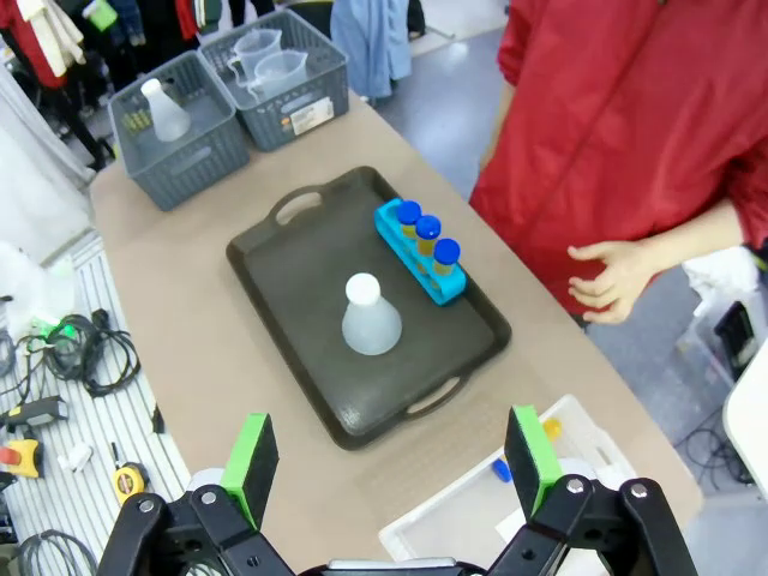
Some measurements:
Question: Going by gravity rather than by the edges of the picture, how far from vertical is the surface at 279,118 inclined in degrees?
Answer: about 5 degrees

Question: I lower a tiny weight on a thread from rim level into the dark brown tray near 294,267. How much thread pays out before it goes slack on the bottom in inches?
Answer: about 0.9 in

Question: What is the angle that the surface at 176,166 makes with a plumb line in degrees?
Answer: about 2 degrees

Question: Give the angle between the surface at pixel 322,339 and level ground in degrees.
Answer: about 0 degrees

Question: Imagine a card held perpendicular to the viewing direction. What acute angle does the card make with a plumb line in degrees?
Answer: about 64 degrees

